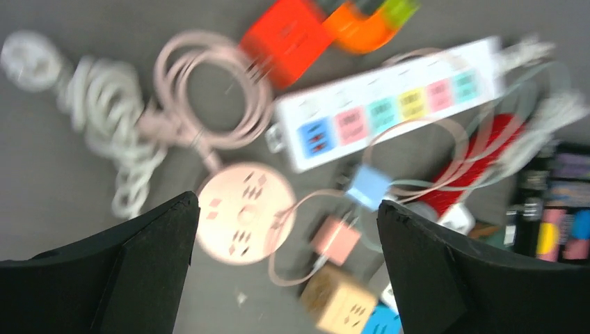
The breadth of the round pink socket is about 7.9 cm.
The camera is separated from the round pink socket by 29.6 cm.
